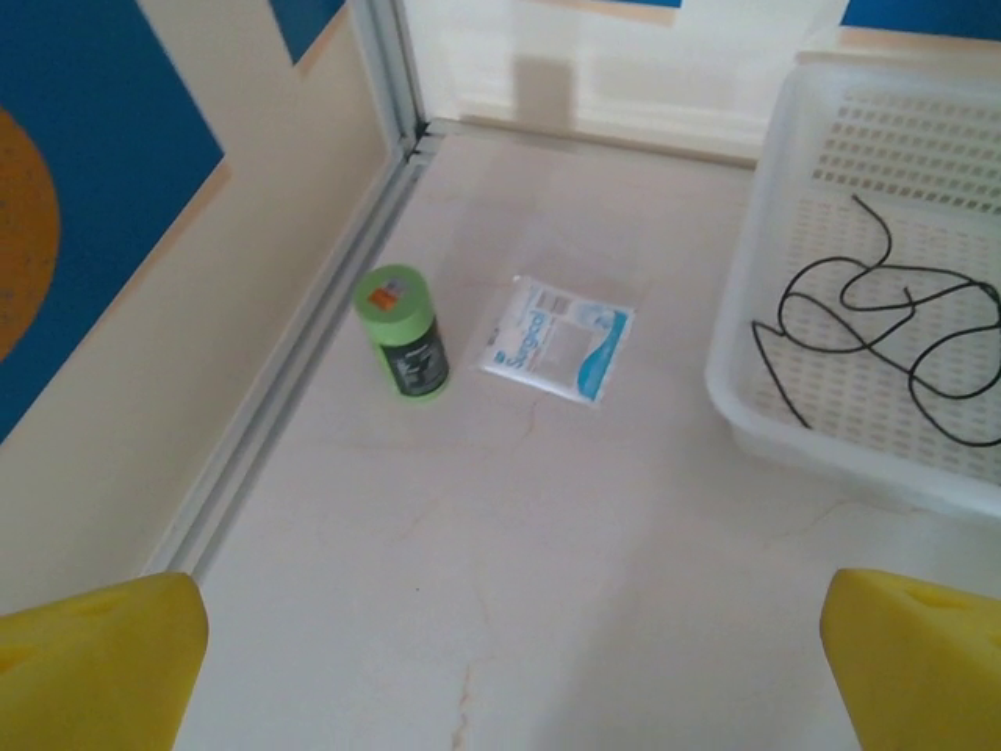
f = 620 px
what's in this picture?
Between two yellow gripper fingers is a white surface with a green-lidded container, a packet labelled Surgical, and a white plastic basket with a tangled black cord inside.

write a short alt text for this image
A green container and a white and blue packet lie on a white surface beside a white basket holding a black cord.

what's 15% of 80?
12

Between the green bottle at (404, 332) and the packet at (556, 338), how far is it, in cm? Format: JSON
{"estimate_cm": 14.1}

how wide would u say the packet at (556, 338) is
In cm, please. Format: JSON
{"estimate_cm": 9.8}

